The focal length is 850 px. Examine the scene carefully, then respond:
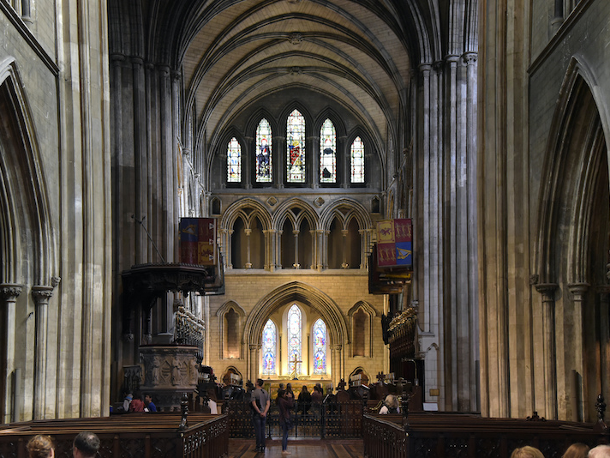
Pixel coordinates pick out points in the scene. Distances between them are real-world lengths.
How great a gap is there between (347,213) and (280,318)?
5.53 m

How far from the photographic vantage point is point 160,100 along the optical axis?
77.6 feet

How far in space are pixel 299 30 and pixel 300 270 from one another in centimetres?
1041

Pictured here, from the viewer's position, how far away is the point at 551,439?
8.57m

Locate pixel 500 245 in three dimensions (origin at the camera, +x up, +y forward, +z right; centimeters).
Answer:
(-26, 1345, 310)

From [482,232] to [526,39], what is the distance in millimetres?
3226

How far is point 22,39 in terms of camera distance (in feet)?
36.0

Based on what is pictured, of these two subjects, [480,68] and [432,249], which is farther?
[432,249]

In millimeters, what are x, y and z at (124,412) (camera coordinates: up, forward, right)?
(-3542, 16300, -3476)

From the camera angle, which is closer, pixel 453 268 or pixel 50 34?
pixel 50 34

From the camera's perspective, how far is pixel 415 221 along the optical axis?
24996 millimetres

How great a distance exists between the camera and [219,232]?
36.5 meters

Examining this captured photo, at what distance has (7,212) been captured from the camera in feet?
37.7

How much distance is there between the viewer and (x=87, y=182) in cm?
1325

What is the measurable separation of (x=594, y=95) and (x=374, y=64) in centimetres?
2249

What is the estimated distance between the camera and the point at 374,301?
36.3 metres

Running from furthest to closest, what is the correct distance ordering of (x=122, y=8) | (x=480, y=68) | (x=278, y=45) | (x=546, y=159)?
(x=278, y=45), (x=122, y=8), (x=480, y=68), (x=546, y=159)

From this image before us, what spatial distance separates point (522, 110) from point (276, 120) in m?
24.8

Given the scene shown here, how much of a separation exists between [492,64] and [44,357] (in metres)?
8.41

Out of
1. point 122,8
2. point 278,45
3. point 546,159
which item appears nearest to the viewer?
point 546,159

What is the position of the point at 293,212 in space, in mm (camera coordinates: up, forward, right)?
(726, 36841, -503)

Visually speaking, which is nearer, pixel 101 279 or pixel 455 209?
pixel 101 279

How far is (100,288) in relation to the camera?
1357 cm
